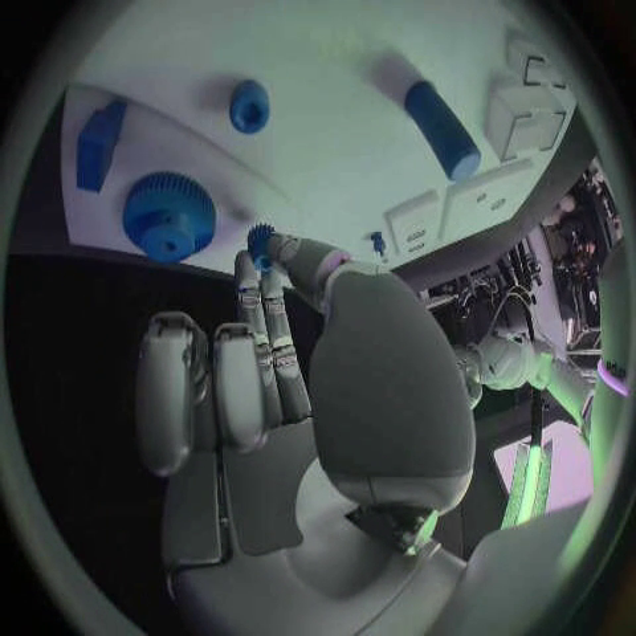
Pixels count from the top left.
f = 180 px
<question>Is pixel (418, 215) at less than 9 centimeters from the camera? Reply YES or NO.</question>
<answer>NO</answer>
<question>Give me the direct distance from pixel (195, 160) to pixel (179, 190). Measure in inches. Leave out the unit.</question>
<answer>0.6</answer>
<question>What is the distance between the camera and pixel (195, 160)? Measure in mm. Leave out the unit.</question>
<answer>64</answer>
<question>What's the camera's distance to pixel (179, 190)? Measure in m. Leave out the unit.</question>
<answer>0.069</answer>
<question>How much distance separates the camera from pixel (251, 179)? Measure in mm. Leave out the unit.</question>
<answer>87</answer>
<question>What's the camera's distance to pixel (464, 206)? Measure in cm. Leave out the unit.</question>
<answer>13.5</answer>
